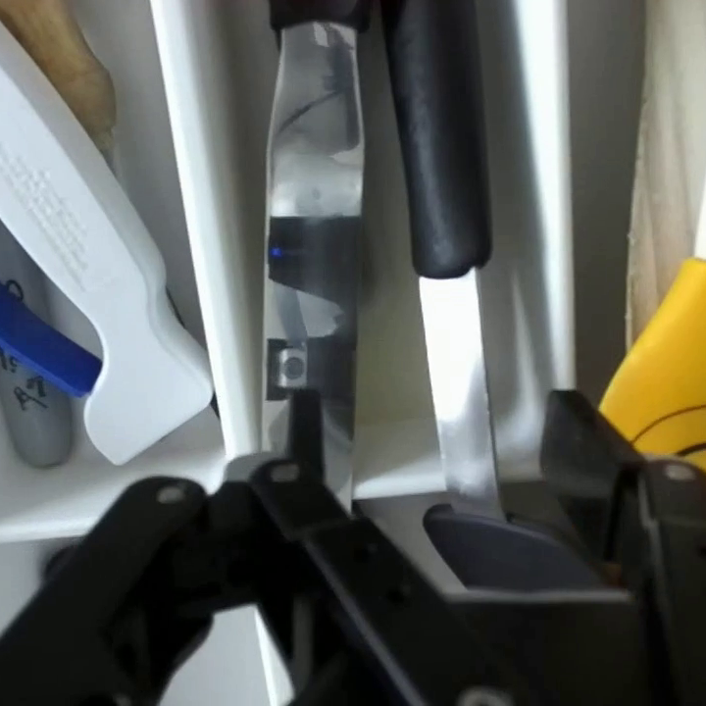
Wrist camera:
To reach the slim metal shank located at 457,364, the wider shiny metal blade located at 316,148 would have to move horizontally in the image, toward the right.
Sliding the slim metal shank located at 457,364 over to the wider shiny metal blade located at 316,148 would move it in the image in this vertical direction: up.
